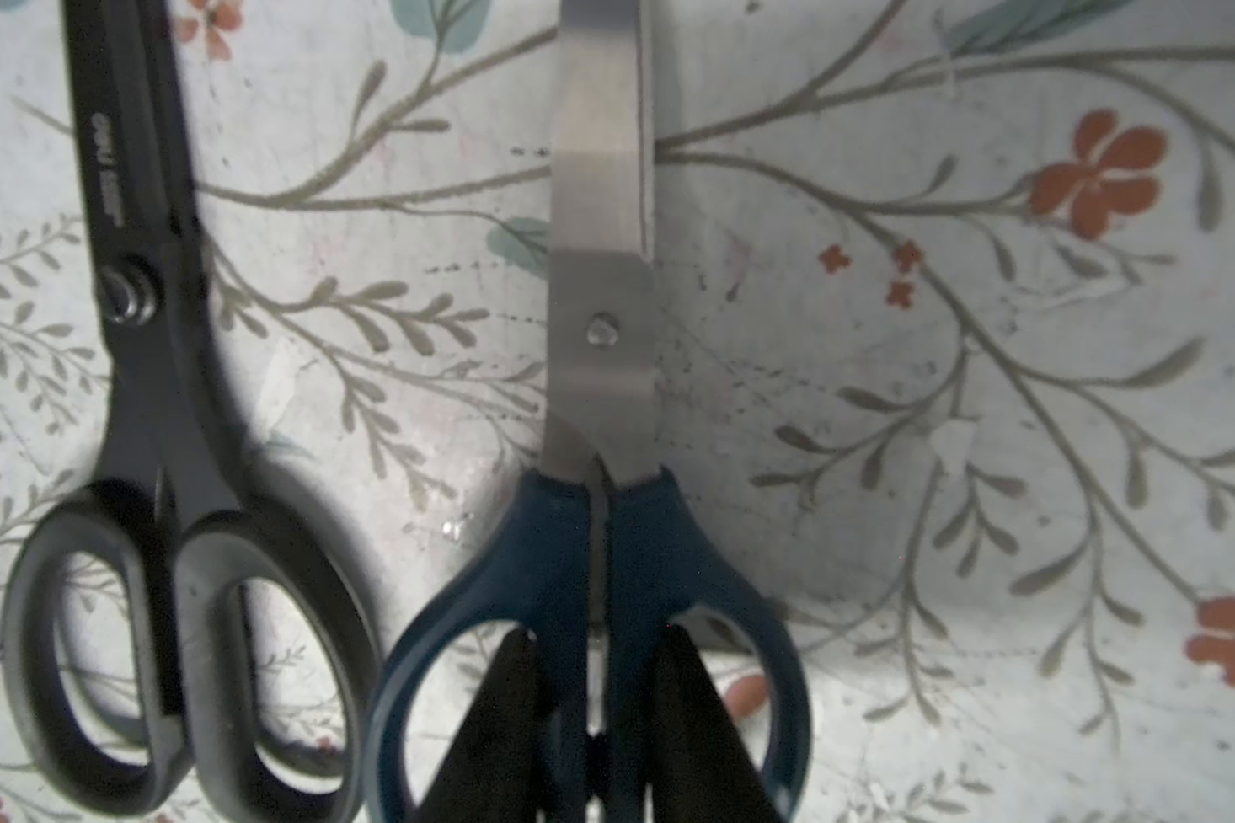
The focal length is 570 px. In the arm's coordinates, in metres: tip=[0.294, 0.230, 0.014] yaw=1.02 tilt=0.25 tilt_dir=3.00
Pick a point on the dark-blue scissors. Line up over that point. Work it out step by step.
Dark-blue scissors: at (522, 584)
Going straight down, the gripper lands at: (634, 662)
Gap right in the image ≈ -0.016 m
Gap up in the image ≈ 0.020 m
Image right, in the arm's axes = (cos(yaw), sin(yaw)) = (cos(1.02), sin(1.02)) = (0.523, 0.852)
Image up, in the arm's axes = (-sin(yaw), cos(yaw)) = (-0.852, 0.523)
Move = gap right * image right + gap up * image up = -0.016 * (0.523, 0.852) + 0.020 * (-0.852, 0.523) = (-0.025, -0.003) m
Goal = tip + move = (0.294, 0.230) + (-0.025, -0.003) = (0.269, 0.227) m
Length of the move = sqrt((-0.025)^2 + (-0.003)^2) = 0.025 m
Lined up before the move (within 0.02 m)? 0.025 >= 0.02, so no
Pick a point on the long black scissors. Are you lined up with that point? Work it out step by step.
Long black scissors: at (168, 517)
Going straight down, the gripper lands at: (634, 662)
Gap right in the image ≈ -0.084 m
Gap up in the image ≈ 0.018 m
Image right, in the arm's axes = (cos(yaw), sin(yaw)) = (cos(1.02), sin(1.02)) = (0.523, 0.852)
Image up, in the arm's axes = (-sin(yaw), cos(yaw)) = (-0.852, 0.523)
Move = gap right * image right + gap up * image up = -0.084 * (0.523, 0.852) + 0.018 * (-0.852, 0.523) = (-0.059, -0.062) m
Goal = tip + move = (0.294, 0.230) + (-0.059, -0.062) = (0.235, 0.168) m
Length of the move = sqrt((-0.059)^2 + (-0.062)^2) = 0.086 m
Lined up (within 0.02 m)? 0.086 >= 0.02, so no
